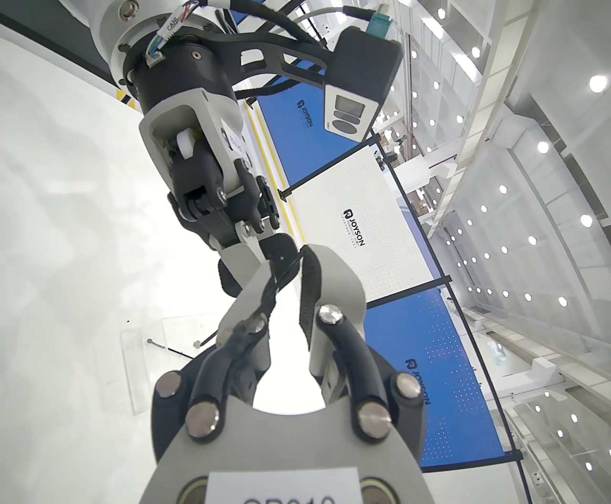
how much further is point (424, 62) than point (304, 140) from the cam
[m] -> 1.49
Guess how far point (398, 379) is from the lens. [m] -> 0.06
From where this photo was taken, how far away is point (446, 177) (m)? -> 3.61
